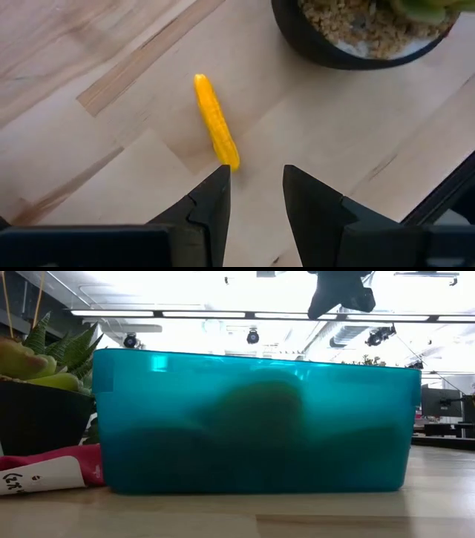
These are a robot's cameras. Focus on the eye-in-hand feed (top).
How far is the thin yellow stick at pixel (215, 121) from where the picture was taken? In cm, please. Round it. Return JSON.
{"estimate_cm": 15}
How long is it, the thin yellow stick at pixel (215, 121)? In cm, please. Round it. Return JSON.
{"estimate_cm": 7}
